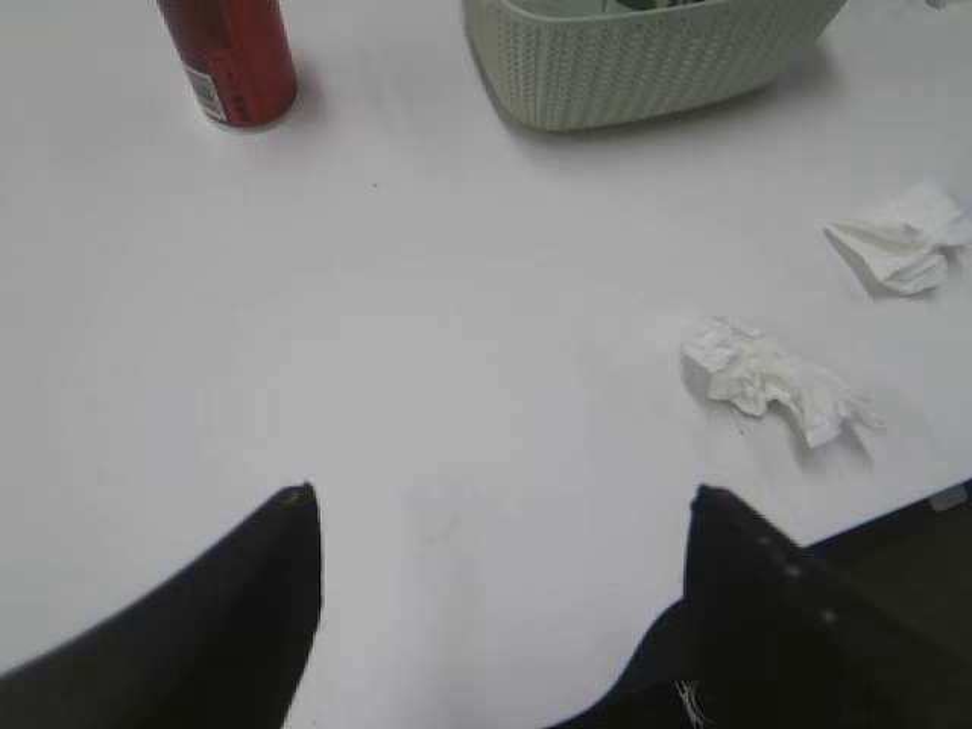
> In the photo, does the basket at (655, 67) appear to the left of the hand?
Nope.
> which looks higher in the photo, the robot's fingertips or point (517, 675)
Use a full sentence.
The robot's fingertips are higher in the photo.
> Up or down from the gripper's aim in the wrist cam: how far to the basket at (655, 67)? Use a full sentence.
In the end effector frame, the vertical misalignment between the approach axis and the basket at (655, 67) is 7.1 cm up.
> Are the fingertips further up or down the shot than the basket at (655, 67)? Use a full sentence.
In the shot, the fingertips appear further down.
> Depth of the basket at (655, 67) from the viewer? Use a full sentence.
Seen from the camera, the basket at (655, 67) lies at a depth of 37.7 cm.
